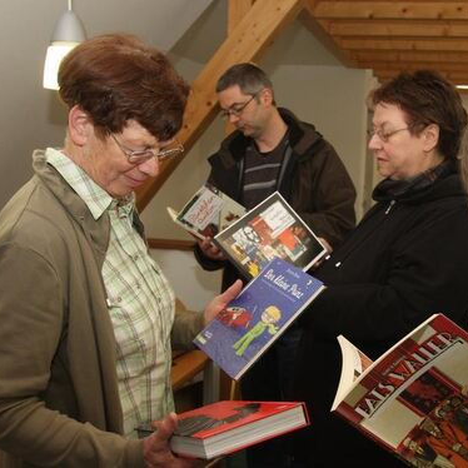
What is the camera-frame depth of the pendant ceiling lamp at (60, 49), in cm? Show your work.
Edge pixels: (74, 10), (43, 88)
Physical span parallel to the image plane ≈ 29.1 cm
Apparent span = √((74 − 43)² + (88 − 10)²) = 84 px
Focal length ≈ 660 px
Depth = focal length × physical span ÷ apparent span = 660 × 29.1 ÷ 84 = 228.6 cm
